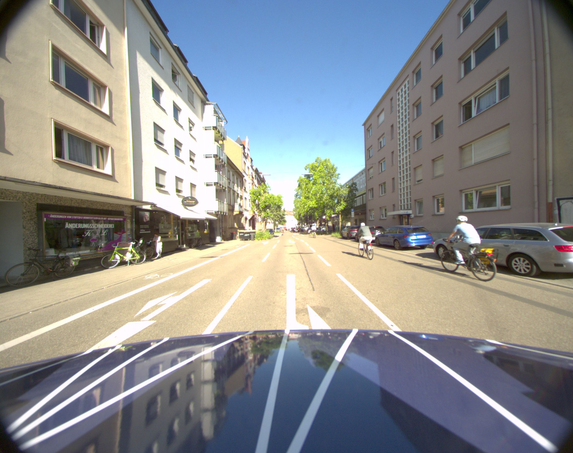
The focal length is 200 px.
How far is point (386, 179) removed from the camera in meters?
22.5

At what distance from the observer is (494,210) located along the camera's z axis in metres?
10.9

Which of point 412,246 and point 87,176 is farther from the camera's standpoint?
point 412,246

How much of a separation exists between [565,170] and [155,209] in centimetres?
1950

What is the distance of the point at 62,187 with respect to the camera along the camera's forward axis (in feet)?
24.2

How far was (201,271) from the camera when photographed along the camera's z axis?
27.3 feet

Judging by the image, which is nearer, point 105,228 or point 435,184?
point 105,228

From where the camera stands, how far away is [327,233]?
36.4 meters

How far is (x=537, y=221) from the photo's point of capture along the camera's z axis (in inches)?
345

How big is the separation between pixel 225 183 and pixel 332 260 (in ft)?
55.5

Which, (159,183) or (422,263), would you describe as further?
(159,183)

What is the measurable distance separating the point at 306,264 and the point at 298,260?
1067 mm

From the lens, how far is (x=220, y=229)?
24.0 metres

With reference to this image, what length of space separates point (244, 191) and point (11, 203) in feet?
104

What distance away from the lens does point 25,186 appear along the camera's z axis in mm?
5483

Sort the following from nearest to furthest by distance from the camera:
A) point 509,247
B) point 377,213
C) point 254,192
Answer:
1. point 509,247
2. point 377,213
3. point 254,192

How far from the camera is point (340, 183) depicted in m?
28.7

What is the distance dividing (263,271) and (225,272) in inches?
58.1

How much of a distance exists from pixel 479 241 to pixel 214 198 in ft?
62.8

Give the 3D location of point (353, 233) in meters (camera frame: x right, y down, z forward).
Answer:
(7.22, 0.57, 22.00)

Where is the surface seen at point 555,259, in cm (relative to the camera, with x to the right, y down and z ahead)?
(669, 77, 503)

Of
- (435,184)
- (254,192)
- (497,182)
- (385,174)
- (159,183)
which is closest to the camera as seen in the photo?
(497,182)

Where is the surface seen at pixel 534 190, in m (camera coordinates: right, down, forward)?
(10.75, -1.67, 8.77)
